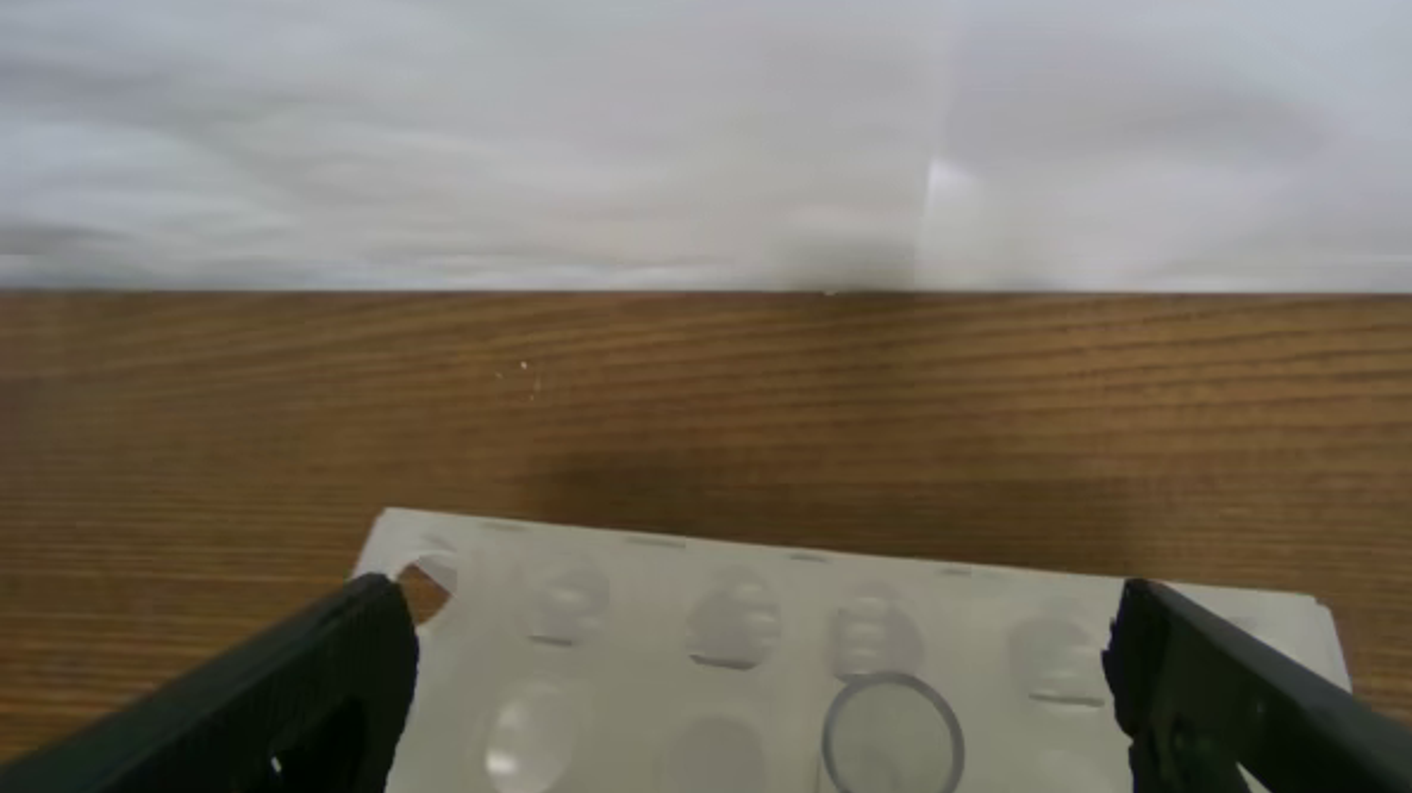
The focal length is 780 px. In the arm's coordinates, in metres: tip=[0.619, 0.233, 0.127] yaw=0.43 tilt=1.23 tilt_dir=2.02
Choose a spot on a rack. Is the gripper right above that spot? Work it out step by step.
Rack: pixel (713, 641)
Where the gripper would land: (792, 703)
Gap right in the picture ≈ -0.014 m
Gap up in the picture ≈ 0.011 m
Picture right, in the arm's axes = (cos(yaw), sin(yaw)) = (cos(0.43), sin(0.43)) = (0.909, 0.417)
Picture up, in the arm's axes = (-sin(yaw), cos(yaw)) = (-0.417, 0.909)
Move = gap right * picture right + gap up * picture up = -0.014 * (0.909, 0.417) + 0.011 * (-0.417, 0.909) = (-0.017, 0.004) m
Goal = tip + move = (0.619, 0.233) + (-0.017, 0.004) = (0.602, 0.237) m
Distance to move = sqrt((-0.017)^2 + 0.004^2) = 0.017 m
Lined up (within 0.02 m)? 0.017 < 0.02, so yes
